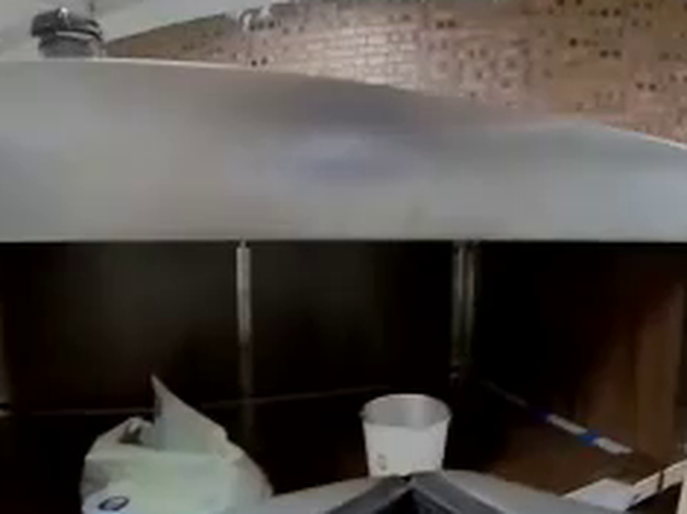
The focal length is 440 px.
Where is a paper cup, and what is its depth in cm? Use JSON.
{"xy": [413, 430], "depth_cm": 31.8}
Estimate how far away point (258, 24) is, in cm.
241.8
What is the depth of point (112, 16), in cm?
258.5
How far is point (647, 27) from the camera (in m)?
2.024
